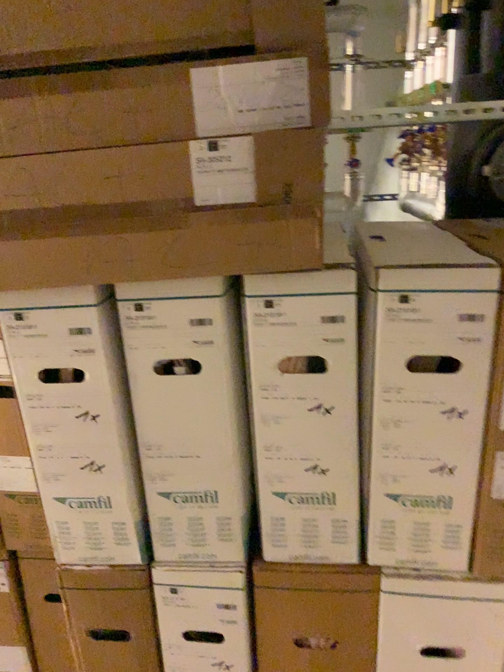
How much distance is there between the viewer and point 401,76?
3.12 meters

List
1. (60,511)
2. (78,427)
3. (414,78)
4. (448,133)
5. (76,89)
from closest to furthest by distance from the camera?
(76,89) < (78,427) < (60,511) < (448,133) < (414,78)

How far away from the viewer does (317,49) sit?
0.82 m

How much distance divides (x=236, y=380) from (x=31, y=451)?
0.45 meters

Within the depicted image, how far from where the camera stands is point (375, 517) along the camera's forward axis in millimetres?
1093

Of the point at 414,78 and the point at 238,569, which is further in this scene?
the point at 414,78

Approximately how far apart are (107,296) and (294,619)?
2.54 feet

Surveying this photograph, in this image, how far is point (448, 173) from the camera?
1678 mm

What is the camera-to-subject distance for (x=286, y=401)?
105 cm

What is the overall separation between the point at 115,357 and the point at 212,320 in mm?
203

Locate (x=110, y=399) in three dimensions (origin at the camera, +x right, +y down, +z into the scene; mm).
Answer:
(-268, 134, 1063)

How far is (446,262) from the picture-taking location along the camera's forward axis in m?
0.99

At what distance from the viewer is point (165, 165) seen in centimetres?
87

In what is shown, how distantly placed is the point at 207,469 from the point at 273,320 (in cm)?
34

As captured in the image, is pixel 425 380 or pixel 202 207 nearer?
pixel 202 207

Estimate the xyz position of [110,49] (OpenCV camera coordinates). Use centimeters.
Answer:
(-21, -41, 82)

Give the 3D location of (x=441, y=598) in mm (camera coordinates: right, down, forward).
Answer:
(375, 533, 1103)

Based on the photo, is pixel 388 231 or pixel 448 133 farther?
pixel 448 133

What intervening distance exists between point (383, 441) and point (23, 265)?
0.71m

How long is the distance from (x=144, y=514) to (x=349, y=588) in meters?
0.44

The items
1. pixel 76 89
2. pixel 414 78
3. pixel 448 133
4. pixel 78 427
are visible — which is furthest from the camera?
pixel 414 78

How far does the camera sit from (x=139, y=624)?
123cm

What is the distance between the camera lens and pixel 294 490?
1106 mm
